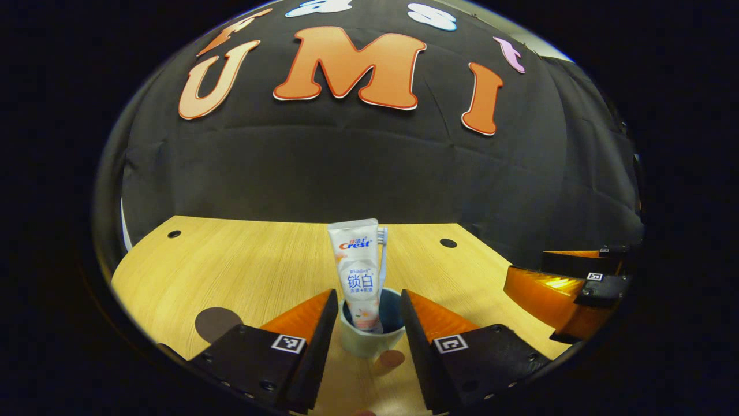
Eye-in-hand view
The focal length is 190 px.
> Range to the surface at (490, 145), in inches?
approximately 20.0 in
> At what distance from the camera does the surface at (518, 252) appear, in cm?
approximately 73.8 cm
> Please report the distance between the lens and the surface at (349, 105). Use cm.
approximately 40.0 cm
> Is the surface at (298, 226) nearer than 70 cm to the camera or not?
yes
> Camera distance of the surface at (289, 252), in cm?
approximately 42.2 cm
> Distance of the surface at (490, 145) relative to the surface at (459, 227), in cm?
approximately 37.1 cm
